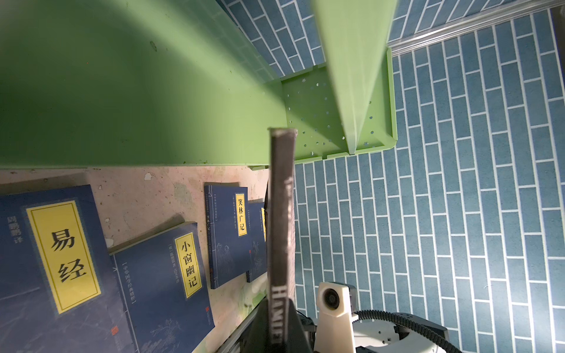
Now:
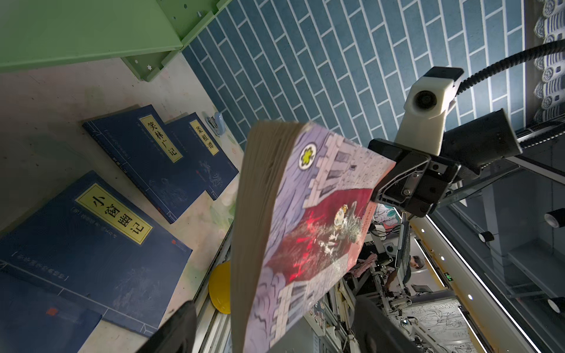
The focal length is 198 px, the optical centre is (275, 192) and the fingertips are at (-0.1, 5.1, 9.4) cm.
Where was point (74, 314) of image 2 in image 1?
[123, 343]
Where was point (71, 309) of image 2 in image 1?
[124, 336]
